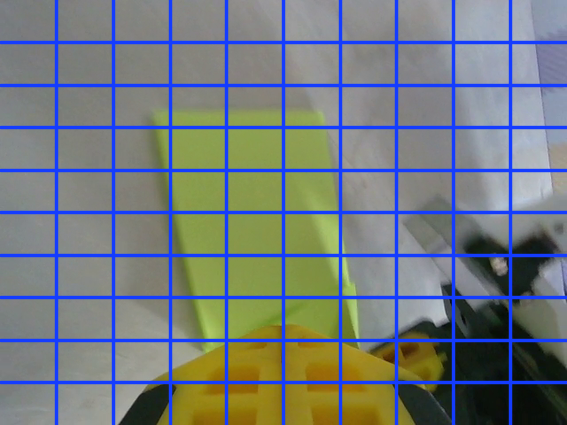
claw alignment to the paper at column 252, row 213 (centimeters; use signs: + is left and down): [+1.2, -0.3]
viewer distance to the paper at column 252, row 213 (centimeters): 15.8
